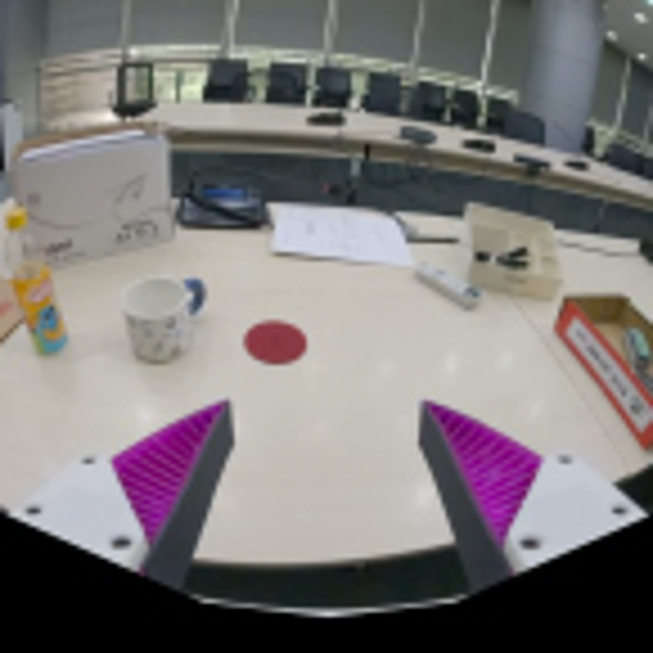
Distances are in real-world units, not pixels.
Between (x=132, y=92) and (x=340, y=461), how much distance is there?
17.090ft

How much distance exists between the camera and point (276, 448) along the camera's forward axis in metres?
0.431

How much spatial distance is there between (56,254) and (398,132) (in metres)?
1.982

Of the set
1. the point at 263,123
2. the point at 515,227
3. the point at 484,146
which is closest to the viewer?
the point at 515,227

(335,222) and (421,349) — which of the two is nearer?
(421,349)

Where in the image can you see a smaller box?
(511, 249)

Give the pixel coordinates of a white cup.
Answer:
[164, 317]

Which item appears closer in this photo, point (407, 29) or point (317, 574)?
point (317, 574)

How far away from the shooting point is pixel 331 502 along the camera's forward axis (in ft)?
1.260

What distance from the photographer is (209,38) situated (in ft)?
12.498

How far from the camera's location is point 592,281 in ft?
2.753

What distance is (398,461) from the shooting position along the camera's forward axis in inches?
16.99

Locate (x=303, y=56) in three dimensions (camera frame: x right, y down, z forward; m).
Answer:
(-0.311, -3.522, 4.300)

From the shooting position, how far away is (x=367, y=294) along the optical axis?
69.1 centimetres

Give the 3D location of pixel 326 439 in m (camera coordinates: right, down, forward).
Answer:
(0.000, 0.133, 0.448)

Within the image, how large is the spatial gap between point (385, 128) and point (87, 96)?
4190 millimetres

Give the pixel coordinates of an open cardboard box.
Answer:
(632, 367)

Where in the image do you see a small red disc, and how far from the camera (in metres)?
(276, 340), 0.574 metres

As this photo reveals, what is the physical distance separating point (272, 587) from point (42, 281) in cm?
108.3

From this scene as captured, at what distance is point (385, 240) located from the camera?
85.6cm

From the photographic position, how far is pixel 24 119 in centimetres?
317.6
